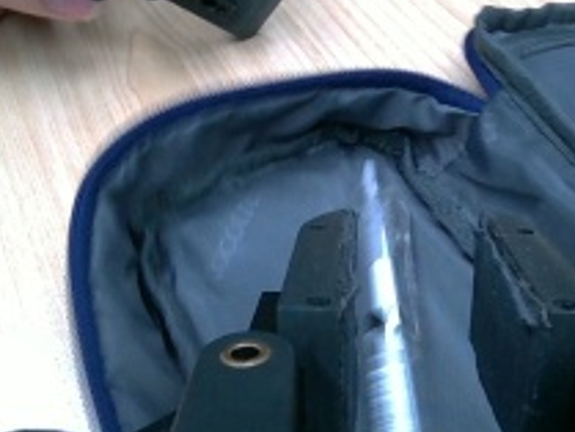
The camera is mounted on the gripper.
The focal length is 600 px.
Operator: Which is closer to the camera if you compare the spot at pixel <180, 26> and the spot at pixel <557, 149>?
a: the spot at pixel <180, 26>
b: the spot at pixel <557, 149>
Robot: b
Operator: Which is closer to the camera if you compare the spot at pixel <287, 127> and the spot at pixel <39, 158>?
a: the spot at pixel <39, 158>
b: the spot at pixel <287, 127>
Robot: b
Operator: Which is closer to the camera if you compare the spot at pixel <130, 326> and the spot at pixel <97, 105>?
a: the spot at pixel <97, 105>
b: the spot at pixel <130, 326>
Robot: b
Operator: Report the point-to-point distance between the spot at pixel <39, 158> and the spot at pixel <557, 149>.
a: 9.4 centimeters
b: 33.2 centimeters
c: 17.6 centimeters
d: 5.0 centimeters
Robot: c
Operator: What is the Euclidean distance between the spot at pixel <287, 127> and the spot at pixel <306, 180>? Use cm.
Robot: 1.8 centimeters
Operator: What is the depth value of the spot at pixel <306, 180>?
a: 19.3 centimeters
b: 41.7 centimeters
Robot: a
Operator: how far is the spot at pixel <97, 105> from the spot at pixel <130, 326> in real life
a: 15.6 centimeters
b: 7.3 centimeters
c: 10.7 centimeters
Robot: c
